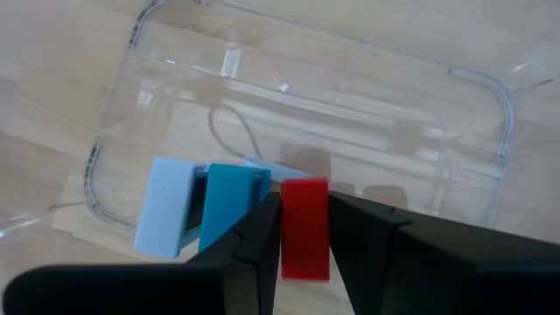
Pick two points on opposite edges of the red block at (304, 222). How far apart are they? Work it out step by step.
Actual span ≈ 3.2 cm
Opposite edges: (304, 178), (306, 280)
Span in pixels = √((306 − 304)² + (280 − 178)²) = 102 px
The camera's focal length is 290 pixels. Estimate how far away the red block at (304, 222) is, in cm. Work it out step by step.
Depth = focal length × actual span ÷ span in pixels = 290 × 3.2 ÷ 102 = 9.1 cm
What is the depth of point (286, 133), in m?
0.164
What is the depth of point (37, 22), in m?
0.182
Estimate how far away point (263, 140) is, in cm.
16.5
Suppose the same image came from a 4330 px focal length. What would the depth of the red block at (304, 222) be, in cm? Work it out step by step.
Depth = focal length × actual span ÷ span in pixels = 4330 × 3.2 ÷ 102 = 135.8 cm
